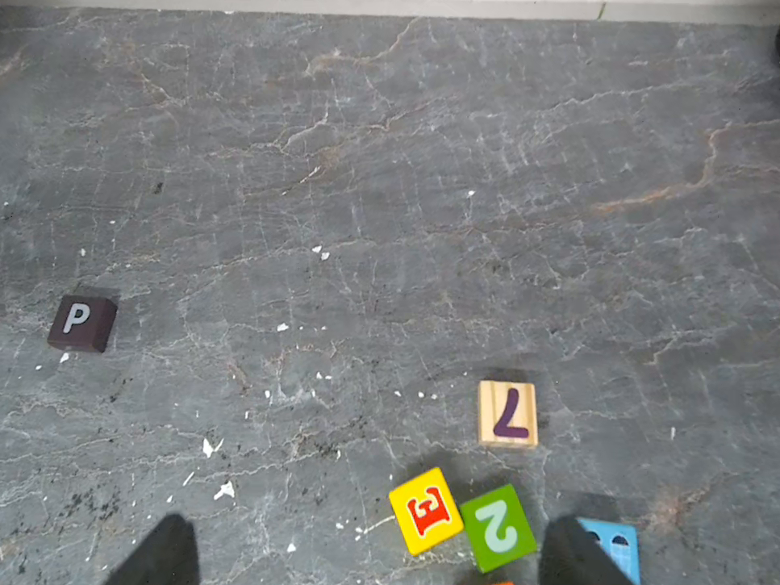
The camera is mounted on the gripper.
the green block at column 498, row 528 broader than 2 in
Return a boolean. false
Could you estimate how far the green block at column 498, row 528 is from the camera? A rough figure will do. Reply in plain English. The distance between the lens and the green block at column 498, row 528 is 27 cm.
